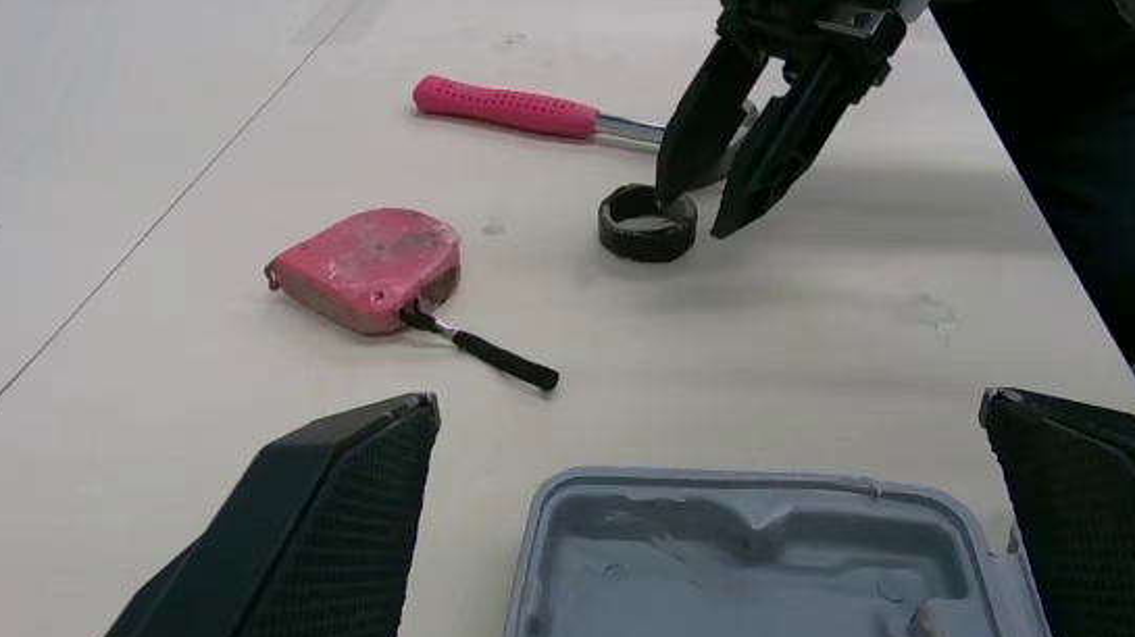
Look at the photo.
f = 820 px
Quick check: width of the black tape roll at [663, 234]?
A: 4.1 centimetres B: 2.3 centimetres
Answer: A
I'd like the distance from the camera to the black tape roll at [663, 234].
A: 20.0 centimetres B: 33.9 centimetres
Answer: B
